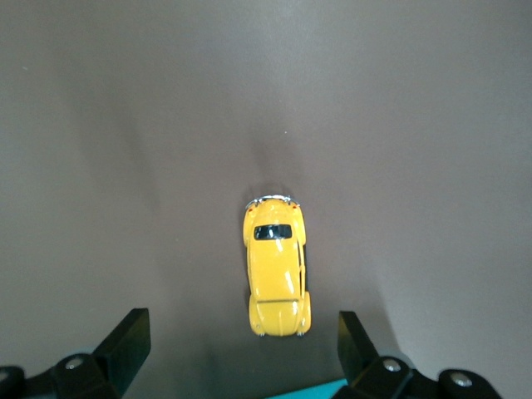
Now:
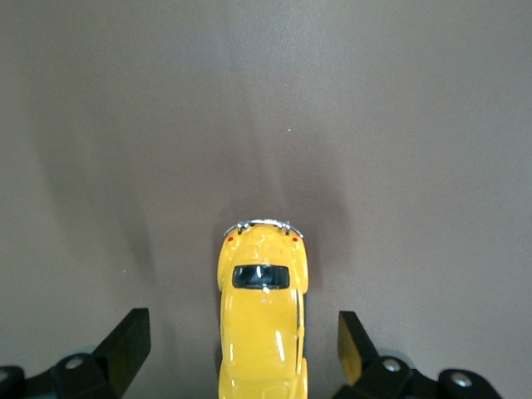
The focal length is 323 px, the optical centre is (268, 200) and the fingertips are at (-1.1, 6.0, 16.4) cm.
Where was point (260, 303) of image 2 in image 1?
[273, 249]
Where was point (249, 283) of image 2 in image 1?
[265, 236]
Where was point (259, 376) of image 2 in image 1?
[276, 300]
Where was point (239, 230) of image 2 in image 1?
[256, 204]
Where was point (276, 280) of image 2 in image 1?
[283, 233]
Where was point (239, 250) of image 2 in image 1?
[257, 216]
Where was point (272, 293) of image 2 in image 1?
[281, 241]
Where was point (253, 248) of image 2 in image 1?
[266, 214]
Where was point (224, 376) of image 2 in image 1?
[252, 305]
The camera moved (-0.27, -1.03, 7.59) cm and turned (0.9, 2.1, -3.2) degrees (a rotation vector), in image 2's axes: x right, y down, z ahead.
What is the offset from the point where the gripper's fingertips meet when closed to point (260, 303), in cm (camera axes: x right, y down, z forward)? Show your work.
Match in image 1: (273, 249)
Lens distortion: small
Corrected for the turn = (273, 249) rotated by (-0.9, -2.1, 3.2) degrees = (258, 254)
Shift in y = 254 − 303 = -49 px
Pixels from centre = 254 − 200 = 54 px
Depth = (focal length × move down − pixels from centre × move ahead) / shift = (323 × (-1.03) − 54 × 7.59) / (-49) = (-332.69 − 409.86) / (-49) = -742.55 / (-49) = 15.2 cm
Right of the camera = (x − centre x) × depth / focal length = (260 − 268) × 15.2 / 323 = -0.4 cm
Down from the camera = (y − centre y) × depth / focal length = (303 − 200) × 15.2 / 323 = 4.8 cm
Offset = (right, down, depth) − fingertips = (-0.4, 4.8, 15.2) − (-1.1, 6.0, 16.4) = (0.7, -1.2, -1.2) cm
Between the fingers? maybe
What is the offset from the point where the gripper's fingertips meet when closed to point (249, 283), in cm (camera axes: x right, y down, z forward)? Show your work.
Match in image 1: (265, 236)
Lens distortion: small
Corrected for the turn = (265, 236) rotated by (-0.9, -2.1, 3.2) degrees = (251, 241)
Shift in y = 241 − 283 = -42 px
Pixels from centre = 241 − 200 = 41 px
Depth = (focal length × move down − pixels from centre × move ahead) / shift = (323 × (-1.03) − 41 × 7.59) / (-42) = (-332.69 − 311.19) / (-42) = -643.88 / (-42) = 15.3 cm
Right of the camera = (x − centre x) × depth / focal length = (249 − 268) × 15.3 / 323 = -0.9 cm
Down from the camera = (y − centre y) × depth / focal length = (283 − 200) × 15.3 / 323 = 3.9 cm
Offset = (right, down, depth) − fingertips = (-0.9, 3.9, 15.3) − (-1.1, 6.0, 16.4) = (0.2, -2.1, -1.1) cm
Between the fingers? no
